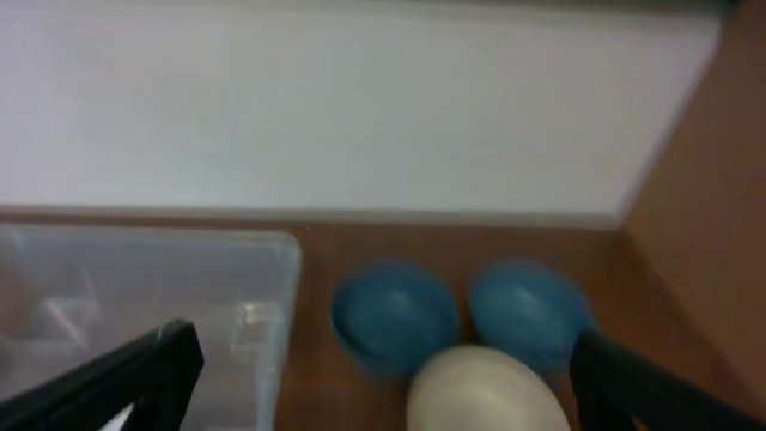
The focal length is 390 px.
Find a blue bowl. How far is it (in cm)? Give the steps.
Position in the image: (395, 319)
Endpoints: (347, 351), (440, 282)
Size in the image = sqrt((440 - 347)^2 + (351 - 282)^2) = 116 px
Real size: about 15.6 cm
Distance from the camera = focal length * real size / size in the image = 390 * 15.6 / 116 = 52.4 cm
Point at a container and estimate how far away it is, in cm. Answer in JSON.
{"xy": [99, 281], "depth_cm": 51.7}
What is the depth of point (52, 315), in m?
0.528
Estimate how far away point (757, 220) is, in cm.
49.9
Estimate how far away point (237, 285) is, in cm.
53.8
